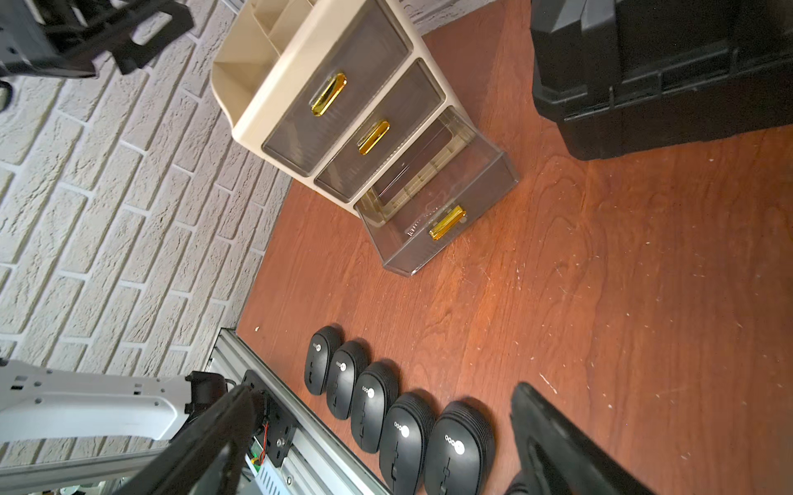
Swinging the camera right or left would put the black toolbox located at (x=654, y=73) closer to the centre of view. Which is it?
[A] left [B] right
[B] right
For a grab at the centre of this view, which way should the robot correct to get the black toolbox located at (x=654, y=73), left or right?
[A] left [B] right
[B] right
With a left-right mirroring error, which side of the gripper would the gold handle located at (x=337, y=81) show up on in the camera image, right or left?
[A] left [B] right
[B] right
